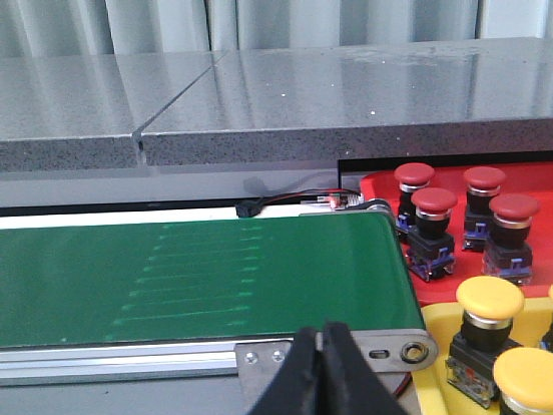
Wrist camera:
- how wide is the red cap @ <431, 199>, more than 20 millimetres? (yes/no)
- yes
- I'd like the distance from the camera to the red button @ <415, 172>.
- The camera is separated from the red button @ <415, 172> by 463 millimetres.
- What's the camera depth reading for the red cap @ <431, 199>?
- The red cap @ <431, 199> has a depth from the camera of 415 millimetres.
